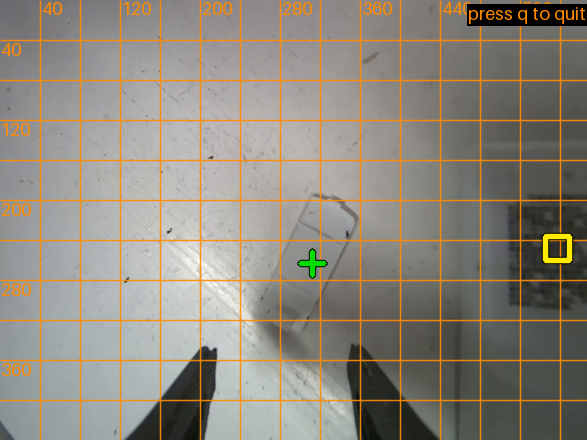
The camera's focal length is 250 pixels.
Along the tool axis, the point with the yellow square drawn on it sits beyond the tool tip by 1.1 centimetres.
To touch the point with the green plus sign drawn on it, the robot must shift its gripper 1.6 centimetres right, 1.5 centimetres up and 3.6 centimetres forward.
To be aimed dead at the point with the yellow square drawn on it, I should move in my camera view up.
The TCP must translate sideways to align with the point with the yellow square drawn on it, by 9.9 centimetres right.
